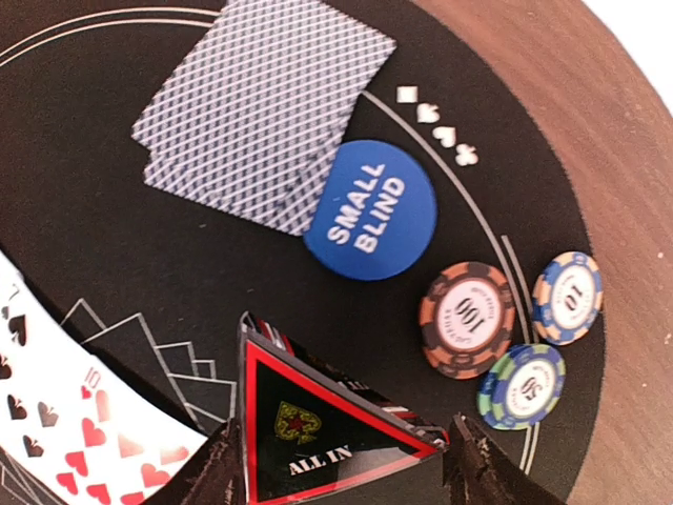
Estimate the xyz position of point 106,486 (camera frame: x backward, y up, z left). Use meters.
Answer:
(-0.107, -0.102, 0.101)

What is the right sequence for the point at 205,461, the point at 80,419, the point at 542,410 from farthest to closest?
the point at 542,410 → the point at 80,419 → the point at 205,461

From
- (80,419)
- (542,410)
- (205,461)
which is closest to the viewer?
(205,461)

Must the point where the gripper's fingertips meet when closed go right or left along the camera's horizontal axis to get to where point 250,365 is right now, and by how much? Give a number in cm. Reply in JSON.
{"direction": "left", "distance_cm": 2.3}

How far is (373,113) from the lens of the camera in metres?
0.124

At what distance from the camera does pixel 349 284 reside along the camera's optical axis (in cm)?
12.4

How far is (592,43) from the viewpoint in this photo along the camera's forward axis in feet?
0.480

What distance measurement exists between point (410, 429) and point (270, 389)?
37 millimetres

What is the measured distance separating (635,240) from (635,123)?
7.0 centimetres

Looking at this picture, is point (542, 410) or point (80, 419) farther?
point (542, 410)

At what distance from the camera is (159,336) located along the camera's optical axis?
0.372 feet

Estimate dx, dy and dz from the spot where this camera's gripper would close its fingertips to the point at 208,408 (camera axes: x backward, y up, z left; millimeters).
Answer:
(-24, -4, 50)

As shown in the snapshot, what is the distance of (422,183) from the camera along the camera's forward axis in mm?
124

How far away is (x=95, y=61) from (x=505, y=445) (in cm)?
24.4

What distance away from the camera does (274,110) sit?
117 millimetres

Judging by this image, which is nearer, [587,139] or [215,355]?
[215,355]

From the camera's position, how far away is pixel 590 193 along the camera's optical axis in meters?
0.144

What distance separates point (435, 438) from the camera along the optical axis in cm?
8.0

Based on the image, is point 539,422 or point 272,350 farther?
point 539,422

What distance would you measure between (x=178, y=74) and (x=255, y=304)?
0.290 ft

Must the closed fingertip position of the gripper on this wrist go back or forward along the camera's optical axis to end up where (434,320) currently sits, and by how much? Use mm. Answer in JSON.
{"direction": "forward", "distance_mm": 30}

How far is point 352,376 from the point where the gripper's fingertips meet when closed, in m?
0.034

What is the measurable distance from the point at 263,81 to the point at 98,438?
15.3cm

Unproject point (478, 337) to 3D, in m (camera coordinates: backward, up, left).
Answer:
(-0.126, -0.033, -0.052)

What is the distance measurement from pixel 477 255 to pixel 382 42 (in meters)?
0.090

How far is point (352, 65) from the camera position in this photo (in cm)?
12.0

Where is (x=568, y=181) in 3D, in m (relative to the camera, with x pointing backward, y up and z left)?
(-0.138, 0.031, -0.103)
